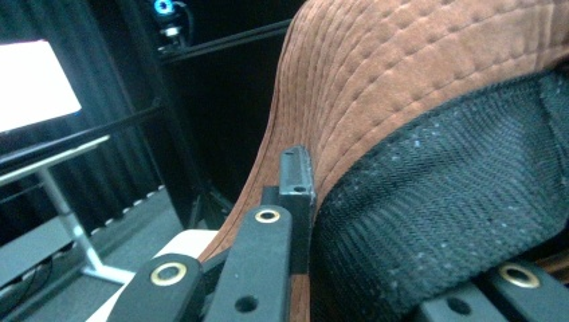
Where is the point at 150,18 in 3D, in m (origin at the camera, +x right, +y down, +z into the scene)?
(-0.529, -0.567, 1.144)

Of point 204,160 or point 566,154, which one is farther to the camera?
point 204,160

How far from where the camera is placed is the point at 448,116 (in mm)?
66

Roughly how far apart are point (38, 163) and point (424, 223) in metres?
1.243

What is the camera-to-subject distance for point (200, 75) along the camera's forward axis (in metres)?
1.315

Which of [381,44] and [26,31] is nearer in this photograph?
[381,44]

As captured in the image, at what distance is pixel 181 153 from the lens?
1421mm

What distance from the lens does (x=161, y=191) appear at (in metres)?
2.533

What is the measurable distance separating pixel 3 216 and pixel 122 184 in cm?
79.3

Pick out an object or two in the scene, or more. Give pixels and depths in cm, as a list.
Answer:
- brown brim (418, 74): 7.6 cm

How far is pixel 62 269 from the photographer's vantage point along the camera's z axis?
5.737 feet

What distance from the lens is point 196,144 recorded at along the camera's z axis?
1437 millimetres

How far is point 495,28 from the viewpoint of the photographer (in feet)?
0.233

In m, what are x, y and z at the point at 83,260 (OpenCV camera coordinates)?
(-1.214, 0.603, 1.746)

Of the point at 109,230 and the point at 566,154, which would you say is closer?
the point at 566,154

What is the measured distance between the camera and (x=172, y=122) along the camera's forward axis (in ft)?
4.397

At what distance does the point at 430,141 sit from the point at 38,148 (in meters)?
1.233

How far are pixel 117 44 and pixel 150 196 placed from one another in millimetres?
1577
